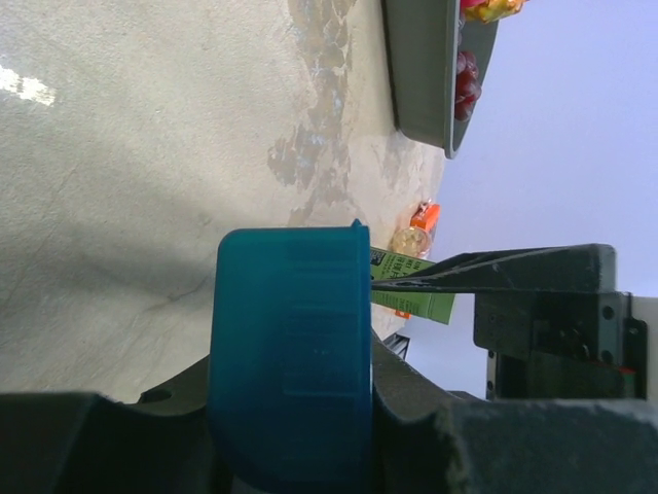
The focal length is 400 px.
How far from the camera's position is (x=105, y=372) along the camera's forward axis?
0.156m

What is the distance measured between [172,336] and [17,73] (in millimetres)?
118

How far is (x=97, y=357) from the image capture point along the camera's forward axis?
151 millimetres

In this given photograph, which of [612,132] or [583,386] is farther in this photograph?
[612,132]

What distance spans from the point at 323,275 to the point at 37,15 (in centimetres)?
10.8

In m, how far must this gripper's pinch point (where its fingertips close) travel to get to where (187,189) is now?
0.079

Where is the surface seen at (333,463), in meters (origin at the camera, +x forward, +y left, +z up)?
(0.069, 0.000, -0.037)

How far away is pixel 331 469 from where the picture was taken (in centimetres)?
6.8

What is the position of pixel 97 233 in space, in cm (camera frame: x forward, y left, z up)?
(13.8, 8.3, 0.6)

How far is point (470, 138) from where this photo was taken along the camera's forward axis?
81.4cm

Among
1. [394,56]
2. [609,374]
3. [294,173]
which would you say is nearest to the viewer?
[609,374]

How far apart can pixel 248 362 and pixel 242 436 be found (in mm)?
12

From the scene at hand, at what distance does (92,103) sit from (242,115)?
0.255 feet

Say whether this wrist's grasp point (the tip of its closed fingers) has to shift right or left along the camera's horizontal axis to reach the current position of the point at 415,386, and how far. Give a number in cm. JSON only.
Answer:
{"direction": "right", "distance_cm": 2.4}

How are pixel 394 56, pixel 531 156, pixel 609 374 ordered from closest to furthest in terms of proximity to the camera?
pixel 609 374 < pixel 394 56 < pixel 531 156

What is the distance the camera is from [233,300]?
7.5 centimetres

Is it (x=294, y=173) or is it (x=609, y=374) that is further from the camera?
(x=294, y=173)

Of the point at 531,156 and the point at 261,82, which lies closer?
the point at 261,82

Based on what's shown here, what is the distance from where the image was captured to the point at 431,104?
36.2 centimetres

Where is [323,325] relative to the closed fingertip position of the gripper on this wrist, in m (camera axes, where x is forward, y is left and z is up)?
(-0.075, -0.006, 0.011)

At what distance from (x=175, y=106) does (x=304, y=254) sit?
113mm

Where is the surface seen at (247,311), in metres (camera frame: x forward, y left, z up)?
(0.074, 0.016, -0.011)

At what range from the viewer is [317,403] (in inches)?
2.76

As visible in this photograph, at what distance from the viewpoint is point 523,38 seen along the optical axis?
31.00 inches

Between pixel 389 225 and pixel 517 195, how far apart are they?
408 mm

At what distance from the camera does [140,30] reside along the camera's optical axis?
0.135 meters

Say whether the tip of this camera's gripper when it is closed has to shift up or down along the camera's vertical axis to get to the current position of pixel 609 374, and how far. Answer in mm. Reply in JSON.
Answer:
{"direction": "down", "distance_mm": 29}
